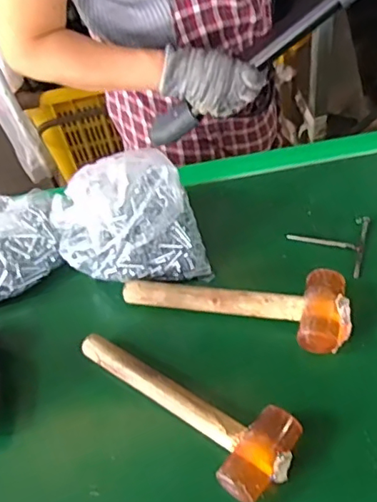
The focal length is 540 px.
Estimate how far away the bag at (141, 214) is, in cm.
67.3
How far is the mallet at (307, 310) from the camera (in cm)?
68.0
